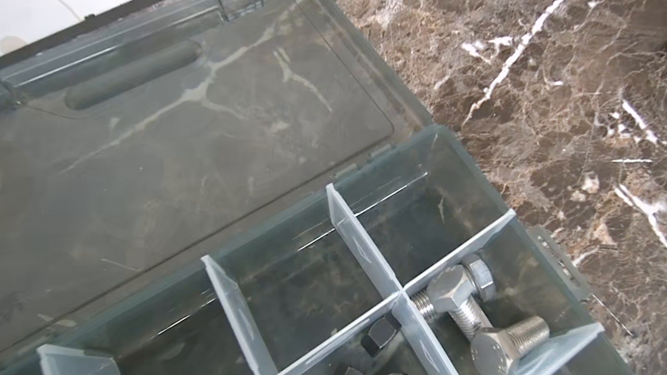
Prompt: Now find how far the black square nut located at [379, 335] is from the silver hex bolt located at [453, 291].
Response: 4.6 centimetres

